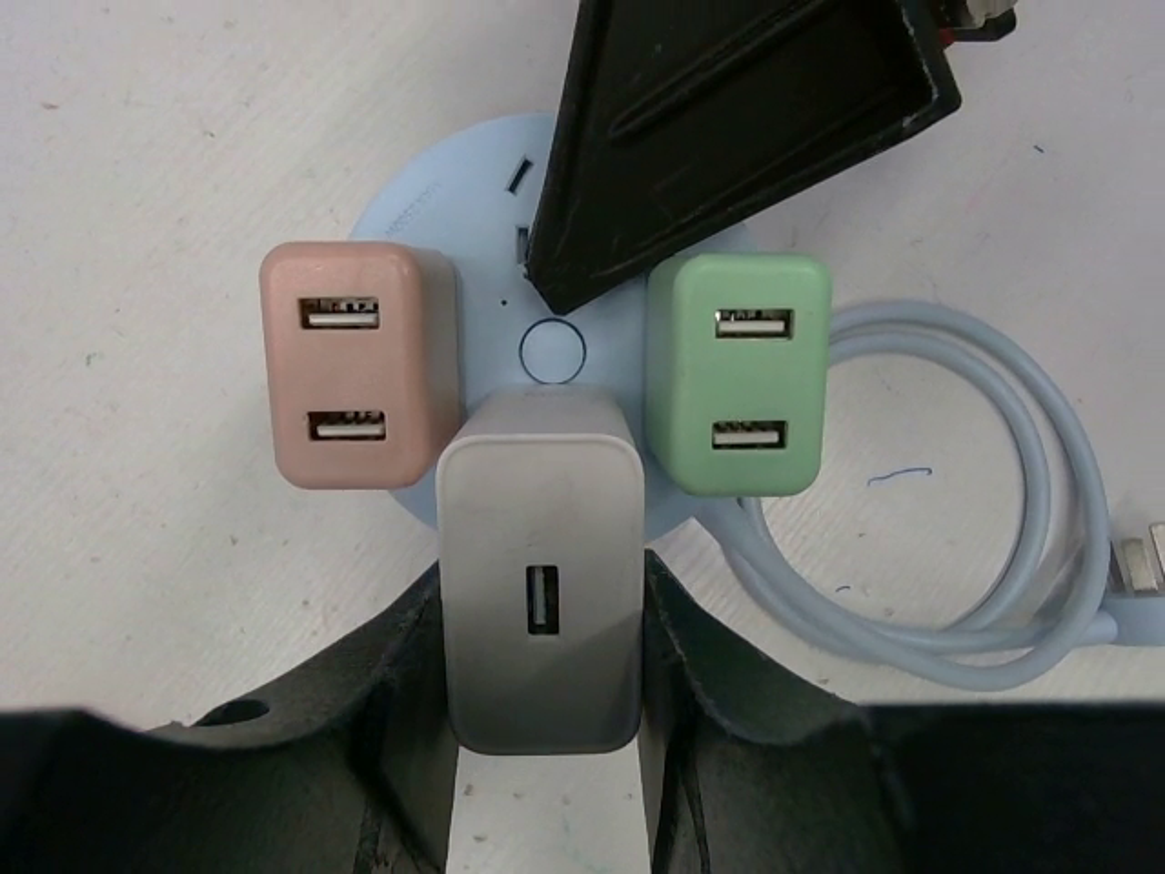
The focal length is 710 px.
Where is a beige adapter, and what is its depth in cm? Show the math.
Location: (357, 314)
Edge pixels: (356, 242), (367, 489)
Apparent span = sqrt((367 - 356)^2 + (489 - 242)^2) = 247 px
Actual span ≈ 3.9 cm
Distance from the camera = focal length * actual span / apparent span = 710 * 3.9 / 247 = 11.2 cm
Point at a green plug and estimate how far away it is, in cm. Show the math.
Location: (738, 323)
Edge pixels: (734, 496), (741, 254)
Apparent span = sqrt((741 - 734)^2 + (496 - 254)^2) = 242 px
Actual span ≈ 3.8 cm
Distance from the camera = focal length * actual span / apparent span = 710 * 3.8 / 242 = 11.1 cm
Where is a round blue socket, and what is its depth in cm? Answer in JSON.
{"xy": [463, 201], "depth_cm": 15.2}
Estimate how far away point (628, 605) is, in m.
0.109
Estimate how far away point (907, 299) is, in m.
0.254
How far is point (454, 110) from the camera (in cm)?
24.9
